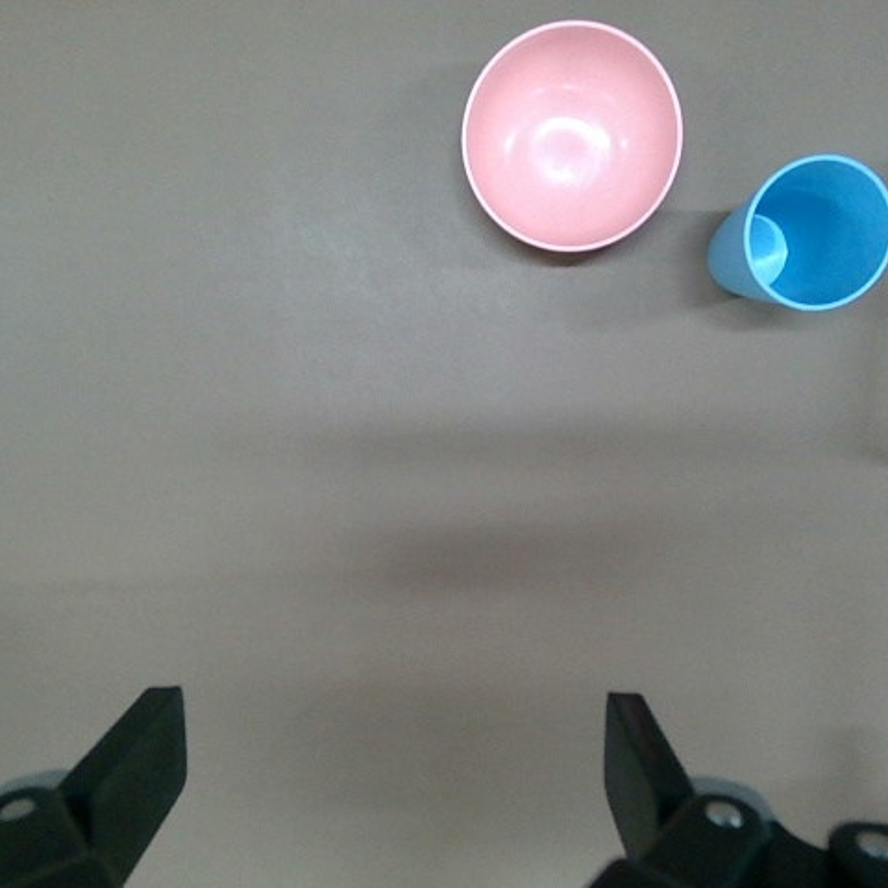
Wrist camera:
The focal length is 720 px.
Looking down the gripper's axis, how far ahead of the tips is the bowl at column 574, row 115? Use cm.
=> 33.4 cm.
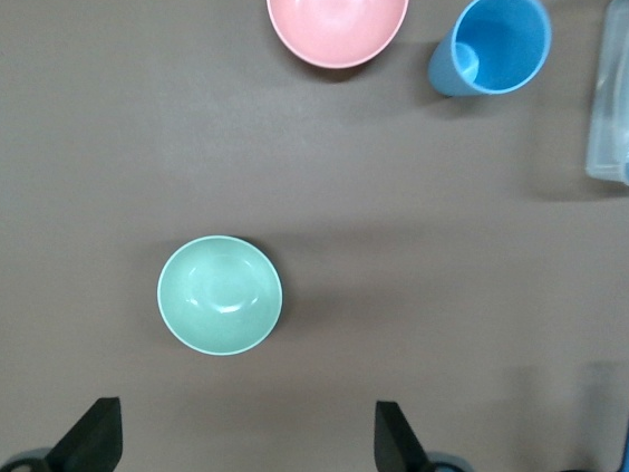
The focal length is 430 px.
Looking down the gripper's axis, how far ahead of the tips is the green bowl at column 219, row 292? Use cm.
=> 35.0 cm.
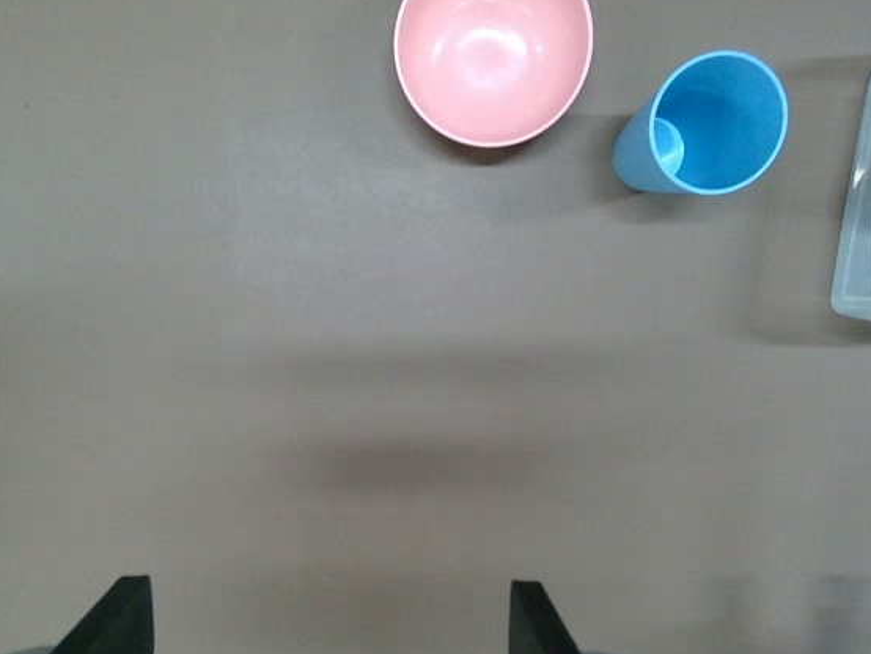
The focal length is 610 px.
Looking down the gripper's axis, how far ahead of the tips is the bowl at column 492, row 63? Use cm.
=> 31.8 cm.
